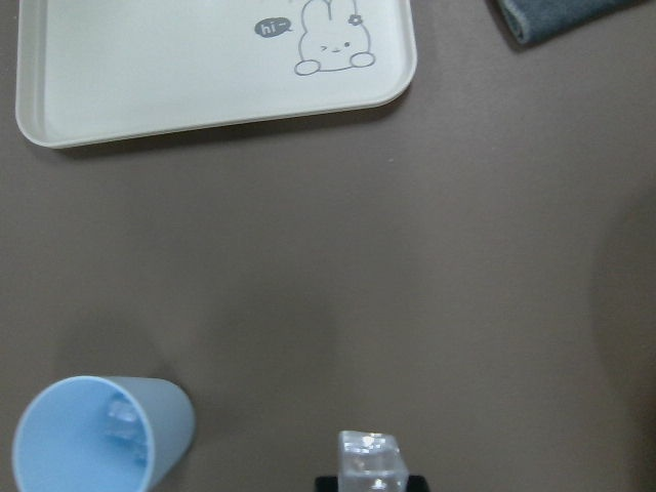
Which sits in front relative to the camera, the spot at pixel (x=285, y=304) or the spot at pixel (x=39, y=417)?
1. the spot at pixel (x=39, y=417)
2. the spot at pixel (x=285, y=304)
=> 1. the spot at pixel (x=39, y=417)
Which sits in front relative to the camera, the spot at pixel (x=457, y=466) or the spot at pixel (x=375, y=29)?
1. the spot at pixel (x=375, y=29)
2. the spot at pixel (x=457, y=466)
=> 2. the spot at pixel (x=457, y=466)
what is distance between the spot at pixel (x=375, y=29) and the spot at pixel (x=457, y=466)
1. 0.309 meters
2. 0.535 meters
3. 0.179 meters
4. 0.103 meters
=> 1. 0.309 meters
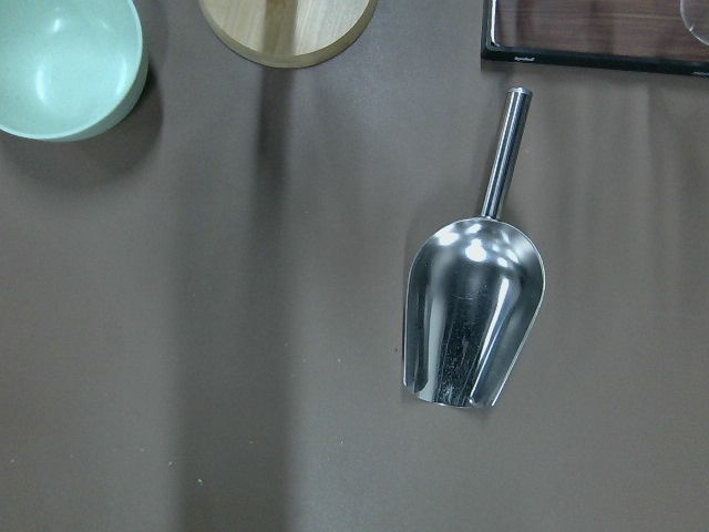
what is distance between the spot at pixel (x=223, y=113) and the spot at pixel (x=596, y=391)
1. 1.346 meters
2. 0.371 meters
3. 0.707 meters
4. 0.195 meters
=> 2. 0.371 meters
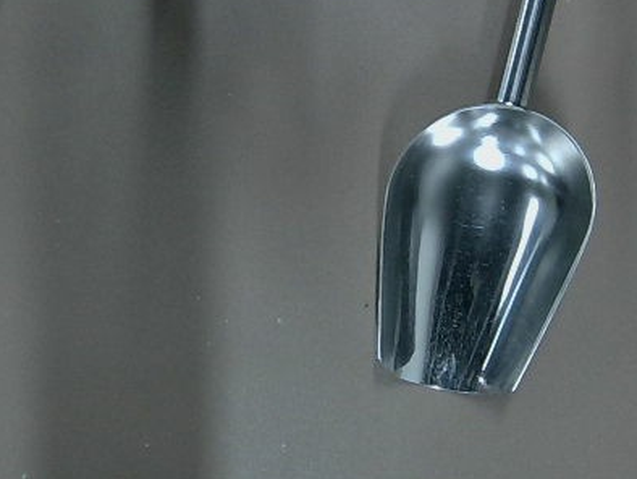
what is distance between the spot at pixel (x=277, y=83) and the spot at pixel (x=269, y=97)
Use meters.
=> 0.009 meters.
